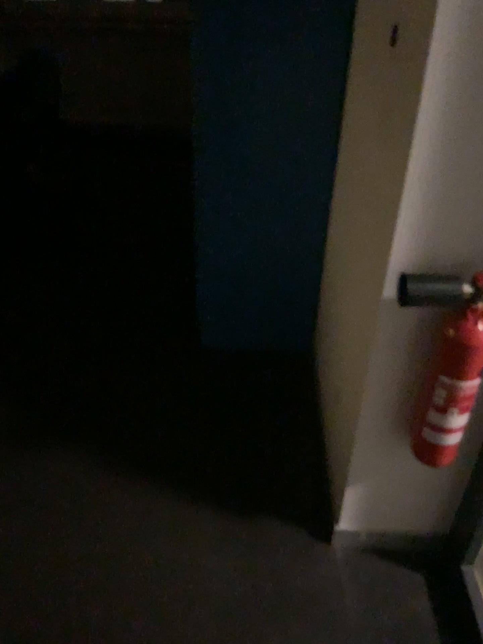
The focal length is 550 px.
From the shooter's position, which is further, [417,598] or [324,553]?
[324,553]

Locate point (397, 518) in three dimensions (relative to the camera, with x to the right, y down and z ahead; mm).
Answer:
(444, 574, 1553)

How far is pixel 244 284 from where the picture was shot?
2229 millimetres

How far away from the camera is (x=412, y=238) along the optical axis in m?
1.09

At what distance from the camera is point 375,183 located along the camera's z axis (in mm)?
1268

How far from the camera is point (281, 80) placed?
1796mm

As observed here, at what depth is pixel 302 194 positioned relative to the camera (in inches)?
79.0

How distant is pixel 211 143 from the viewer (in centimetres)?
192

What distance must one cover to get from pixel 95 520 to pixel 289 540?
0.58 meters

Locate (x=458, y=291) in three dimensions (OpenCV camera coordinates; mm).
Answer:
(420, -45, 1062)

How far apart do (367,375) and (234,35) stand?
1.15 m

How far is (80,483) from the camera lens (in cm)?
176

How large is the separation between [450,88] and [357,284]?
0.62 m

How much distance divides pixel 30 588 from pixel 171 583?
0.38 meters

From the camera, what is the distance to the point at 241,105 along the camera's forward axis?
1.85m

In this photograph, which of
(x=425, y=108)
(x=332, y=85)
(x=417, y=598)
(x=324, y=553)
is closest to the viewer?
(x=425, y=108)

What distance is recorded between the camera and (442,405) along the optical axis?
3.88 ft

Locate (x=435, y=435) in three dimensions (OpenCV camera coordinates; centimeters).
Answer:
(44, 27, 123)

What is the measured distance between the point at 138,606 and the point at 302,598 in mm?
431

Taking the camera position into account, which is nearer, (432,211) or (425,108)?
(425,108)

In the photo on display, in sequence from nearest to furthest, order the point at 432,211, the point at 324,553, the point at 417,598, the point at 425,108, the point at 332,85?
the point at 425,108 → the point at 432,211 → the point at 417,598 → the point at 324,553 → the point at 332,85

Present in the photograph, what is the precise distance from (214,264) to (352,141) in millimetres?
777
